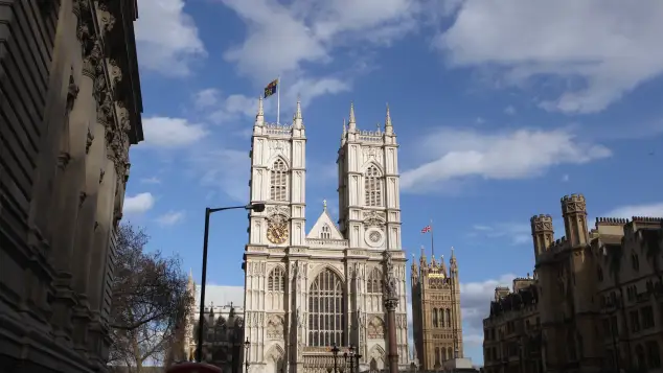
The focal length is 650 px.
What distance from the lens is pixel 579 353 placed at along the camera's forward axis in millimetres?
54312

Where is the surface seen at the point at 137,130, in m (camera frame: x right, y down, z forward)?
(-8.88, -2.58, 29.64)

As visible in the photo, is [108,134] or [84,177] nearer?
[84,177]

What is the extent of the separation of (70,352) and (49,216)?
145 inches

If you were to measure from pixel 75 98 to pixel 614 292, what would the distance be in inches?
1832

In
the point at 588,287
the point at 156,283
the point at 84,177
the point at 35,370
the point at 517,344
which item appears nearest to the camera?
the point at 35,370

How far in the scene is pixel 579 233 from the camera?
5541 centimetres

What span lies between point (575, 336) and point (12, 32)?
54344mm

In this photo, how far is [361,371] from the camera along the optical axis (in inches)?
3071

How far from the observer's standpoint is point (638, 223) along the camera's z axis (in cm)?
5594

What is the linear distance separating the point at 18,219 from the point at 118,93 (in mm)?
14304

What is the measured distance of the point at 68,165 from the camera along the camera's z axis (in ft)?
53.1

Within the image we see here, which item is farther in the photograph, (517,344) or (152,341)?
(517,344)

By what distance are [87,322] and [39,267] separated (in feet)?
23.1

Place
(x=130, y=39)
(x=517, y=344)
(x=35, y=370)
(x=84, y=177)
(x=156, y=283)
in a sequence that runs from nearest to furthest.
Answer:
1. (x=35, y=370)
2. (x=84, y=177)
3. (x=130, y=39)
4. (x=156, y=283)
5. (x=517, y=344)

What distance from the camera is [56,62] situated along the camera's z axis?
13.0 m

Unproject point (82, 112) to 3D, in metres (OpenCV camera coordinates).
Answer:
(-6.52, -1.94, 16.92)

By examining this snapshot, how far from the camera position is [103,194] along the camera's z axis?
902 inches

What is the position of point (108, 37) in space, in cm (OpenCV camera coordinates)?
(-712, -477, 2066)

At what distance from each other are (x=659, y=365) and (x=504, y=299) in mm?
31087

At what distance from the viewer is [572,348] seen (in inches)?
2217

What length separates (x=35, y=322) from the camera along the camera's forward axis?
11.8m

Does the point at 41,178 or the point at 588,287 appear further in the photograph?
the point at 588,287
